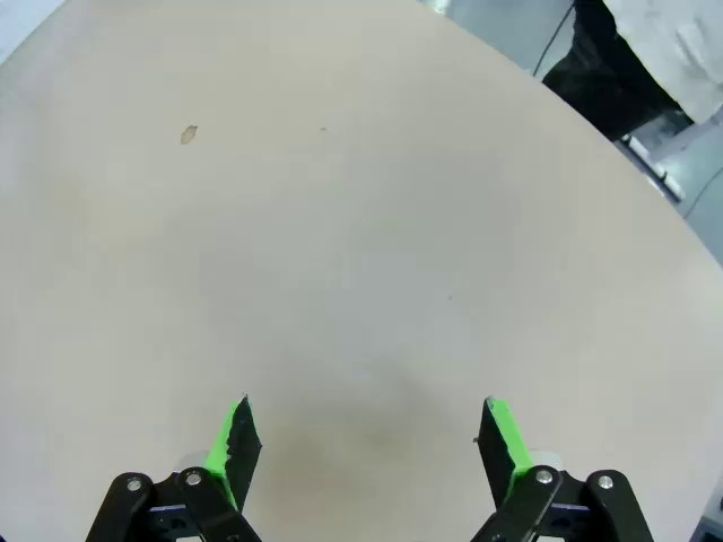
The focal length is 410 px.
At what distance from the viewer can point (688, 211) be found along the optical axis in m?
1.488

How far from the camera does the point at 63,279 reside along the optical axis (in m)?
0.230

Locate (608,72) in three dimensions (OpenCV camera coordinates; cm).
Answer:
(42.1, -36.5, 54.7)

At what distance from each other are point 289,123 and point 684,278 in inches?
14.62

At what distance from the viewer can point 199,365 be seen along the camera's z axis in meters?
0.235

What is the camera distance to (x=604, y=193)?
0.992 ft

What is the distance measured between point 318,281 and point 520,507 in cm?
19.6

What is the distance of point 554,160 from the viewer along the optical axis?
0.299 meters

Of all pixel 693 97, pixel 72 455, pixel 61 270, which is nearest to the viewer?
pixel 72 455

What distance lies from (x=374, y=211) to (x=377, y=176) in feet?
0.086

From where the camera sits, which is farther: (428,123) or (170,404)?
(428,123)

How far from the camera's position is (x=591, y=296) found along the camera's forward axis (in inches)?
11.10

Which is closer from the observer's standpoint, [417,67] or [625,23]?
[417,67]

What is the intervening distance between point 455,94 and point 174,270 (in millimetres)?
247

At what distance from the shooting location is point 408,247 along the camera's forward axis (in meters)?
0.267

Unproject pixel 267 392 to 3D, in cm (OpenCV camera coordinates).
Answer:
(-5.8, 6.5, 23.8)

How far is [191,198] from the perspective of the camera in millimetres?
254

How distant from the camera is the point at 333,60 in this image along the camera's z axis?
0.944 feet

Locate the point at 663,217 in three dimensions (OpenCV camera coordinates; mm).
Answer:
(284, -65, 311)

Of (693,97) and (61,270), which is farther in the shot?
(693,97)

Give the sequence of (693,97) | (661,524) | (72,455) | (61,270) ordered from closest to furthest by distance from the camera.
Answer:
(72,455) → (61,270) → (661,524) → (693,97)

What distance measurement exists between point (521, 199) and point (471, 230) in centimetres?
5.2
